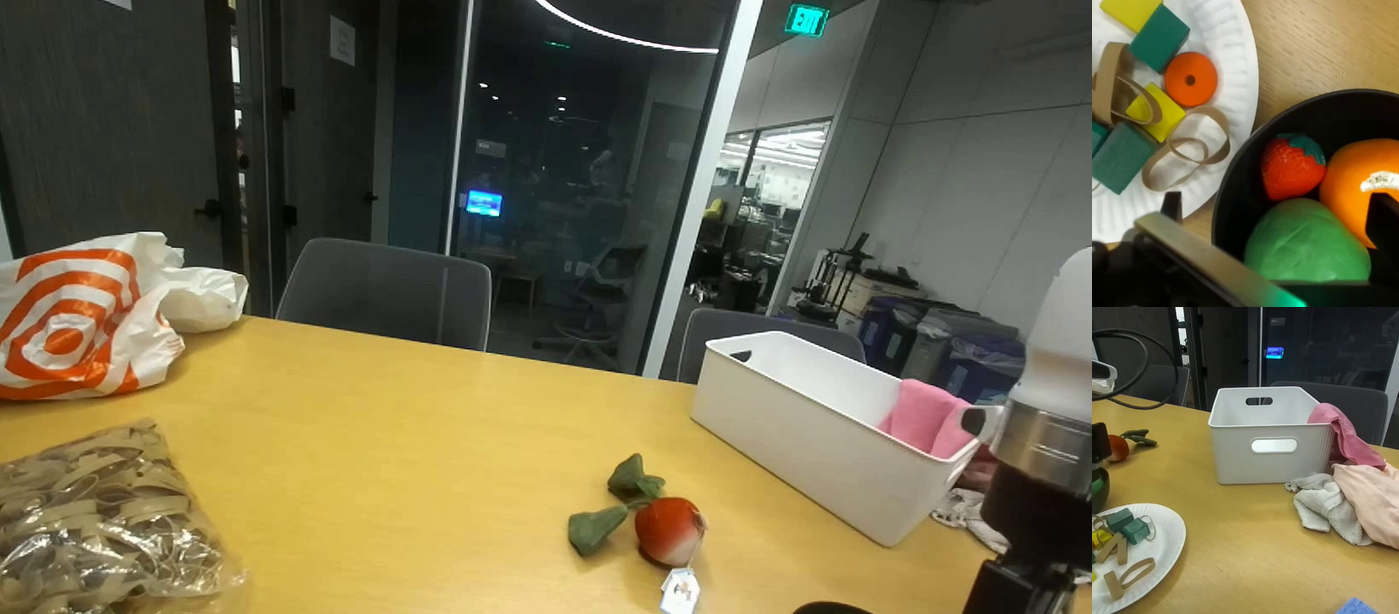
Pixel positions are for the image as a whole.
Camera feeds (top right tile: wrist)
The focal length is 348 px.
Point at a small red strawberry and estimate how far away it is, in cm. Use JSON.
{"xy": [1291, 169], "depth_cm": 22.2}
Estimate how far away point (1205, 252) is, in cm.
9.5
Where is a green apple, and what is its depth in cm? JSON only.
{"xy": [1307, 243], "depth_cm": 19.8}
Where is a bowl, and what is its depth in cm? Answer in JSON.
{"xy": [1361, 101], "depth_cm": 21.0}
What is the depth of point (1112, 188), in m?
0.226
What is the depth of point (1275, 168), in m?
0.226
